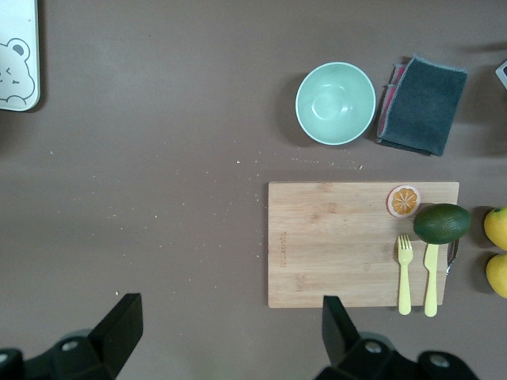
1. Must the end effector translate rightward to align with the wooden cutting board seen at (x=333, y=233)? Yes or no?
yes
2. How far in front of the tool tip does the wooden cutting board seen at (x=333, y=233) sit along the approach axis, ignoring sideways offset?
Approx. 37 centimetres.
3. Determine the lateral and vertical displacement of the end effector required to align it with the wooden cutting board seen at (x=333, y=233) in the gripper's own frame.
15 centimetres to the right / 6 centimetres down.
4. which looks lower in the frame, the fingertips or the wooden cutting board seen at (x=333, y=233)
The fingertips.
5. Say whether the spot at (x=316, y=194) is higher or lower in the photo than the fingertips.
Higher.
